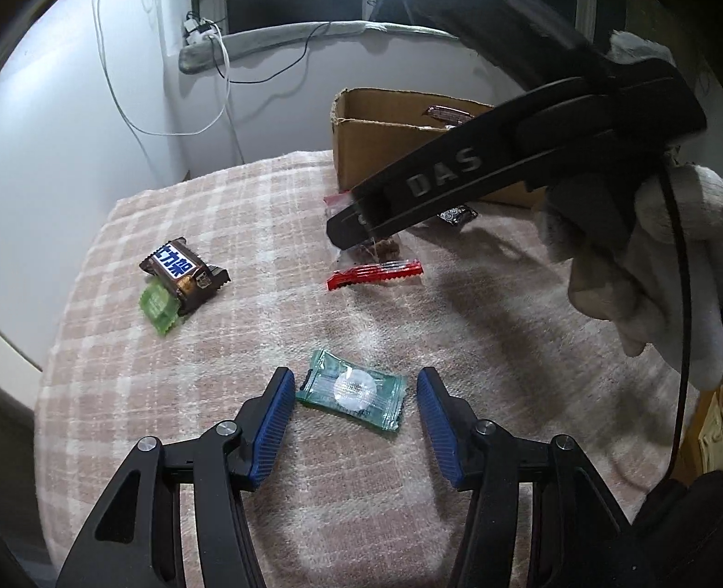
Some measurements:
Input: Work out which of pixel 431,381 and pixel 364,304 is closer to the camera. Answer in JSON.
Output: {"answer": "pixel 431,381"}
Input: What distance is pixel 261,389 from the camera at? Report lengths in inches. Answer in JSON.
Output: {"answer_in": 4.8}
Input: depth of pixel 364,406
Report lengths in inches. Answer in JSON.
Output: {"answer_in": 4.4}
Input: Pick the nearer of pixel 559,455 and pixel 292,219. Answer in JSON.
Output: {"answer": "pixel 559,455"}
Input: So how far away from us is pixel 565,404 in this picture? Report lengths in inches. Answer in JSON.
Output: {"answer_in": 4.5}
